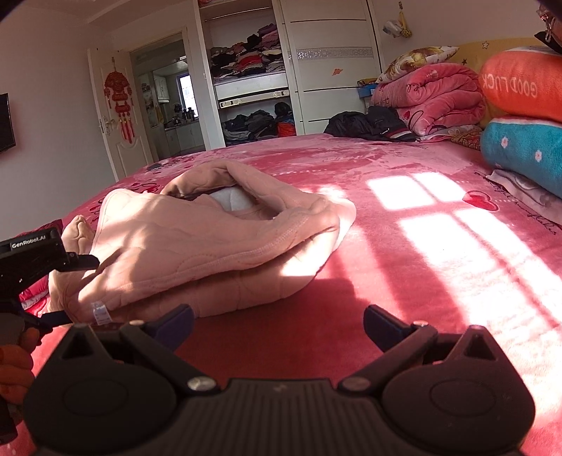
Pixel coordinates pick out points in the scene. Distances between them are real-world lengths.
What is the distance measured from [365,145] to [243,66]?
6.323ft

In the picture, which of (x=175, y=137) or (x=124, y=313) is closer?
(x=124, y=313)

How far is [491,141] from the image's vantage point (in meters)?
0.431

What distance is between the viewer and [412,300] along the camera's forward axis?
235 mm

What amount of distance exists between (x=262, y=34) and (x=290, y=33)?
1.236 ft

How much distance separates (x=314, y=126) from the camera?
224.1cm

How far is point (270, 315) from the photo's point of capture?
0.783ft

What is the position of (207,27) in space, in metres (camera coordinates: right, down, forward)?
(-0.744, -2.225, 1.901)

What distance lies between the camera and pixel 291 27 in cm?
175.6

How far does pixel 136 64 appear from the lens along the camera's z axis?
2503 mm

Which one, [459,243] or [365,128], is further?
[365,128]

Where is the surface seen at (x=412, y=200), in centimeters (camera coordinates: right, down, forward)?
(23.5, -7.9, 42.1)

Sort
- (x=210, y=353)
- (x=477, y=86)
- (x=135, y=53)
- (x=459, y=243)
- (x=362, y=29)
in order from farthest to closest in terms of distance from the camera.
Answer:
(x=135, y=53), (x=362, y=29), (x=477, y=86), (x=459, y=243), (x=210, y=353)

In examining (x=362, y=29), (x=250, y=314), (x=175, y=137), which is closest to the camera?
(x=250, y=314)

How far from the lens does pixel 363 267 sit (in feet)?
0.941

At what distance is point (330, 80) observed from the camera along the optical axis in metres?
2.015

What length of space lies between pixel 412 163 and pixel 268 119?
2.125 metres

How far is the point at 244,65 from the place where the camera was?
2064 mm

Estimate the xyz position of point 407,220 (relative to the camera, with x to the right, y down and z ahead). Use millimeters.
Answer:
(195, -37, 369)

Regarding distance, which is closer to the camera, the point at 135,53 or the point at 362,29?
the point at 362,29

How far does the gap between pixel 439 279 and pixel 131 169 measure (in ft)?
9.636

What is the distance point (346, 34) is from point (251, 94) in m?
1.087

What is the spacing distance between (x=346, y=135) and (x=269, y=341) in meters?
1.192
